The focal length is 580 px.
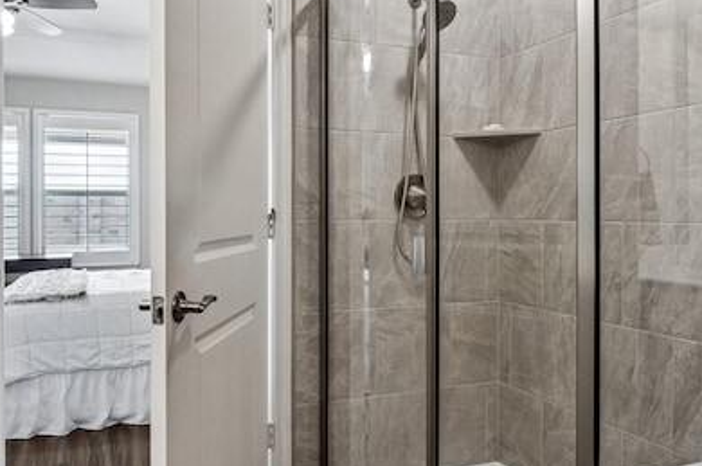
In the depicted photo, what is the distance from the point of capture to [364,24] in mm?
1843

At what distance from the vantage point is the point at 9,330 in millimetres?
2793

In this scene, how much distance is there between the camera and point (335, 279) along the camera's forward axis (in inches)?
80.3

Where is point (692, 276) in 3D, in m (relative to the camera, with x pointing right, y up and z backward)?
(0.61, -0.08, -1.14)

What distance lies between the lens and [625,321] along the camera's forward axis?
1121 mm

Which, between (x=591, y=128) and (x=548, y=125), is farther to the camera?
(x=548, y=125)

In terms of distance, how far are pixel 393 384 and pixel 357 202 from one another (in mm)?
576

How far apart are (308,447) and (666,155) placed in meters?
1.52

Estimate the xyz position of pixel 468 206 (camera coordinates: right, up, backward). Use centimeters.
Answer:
(31, 7, -158)

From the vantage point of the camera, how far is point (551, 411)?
1.81m

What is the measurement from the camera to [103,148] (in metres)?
5.78

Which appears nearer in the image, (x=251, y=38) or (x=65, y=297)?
(x=251, y=38)

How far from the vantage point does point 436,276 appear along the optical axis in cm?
152

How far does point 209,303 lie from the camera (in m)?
1.30

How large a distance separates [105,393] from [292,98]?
193cm

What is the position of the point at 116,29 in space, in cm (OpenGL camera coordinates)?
(-179, 155, -420)

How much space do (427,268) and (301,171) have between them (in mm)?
719

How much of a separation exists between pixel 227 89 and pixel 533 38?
83 cm

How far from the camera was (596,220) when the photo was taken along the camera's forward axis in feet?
3.53

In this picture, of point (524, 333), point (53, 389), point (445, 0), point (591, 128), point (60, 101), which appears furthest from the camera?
point (60, 101)

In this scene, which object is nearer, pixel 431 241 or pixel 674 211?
pixel 674 211

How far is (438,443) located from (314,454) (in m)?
0.70

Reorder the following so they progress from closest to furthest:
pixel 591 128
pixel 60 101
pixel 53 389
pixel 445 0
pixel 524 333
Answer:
1. pixel 591 128
2. pixel 445 0
3. pixel 524 333
4. pixel 53 389
5. pixel 60 101
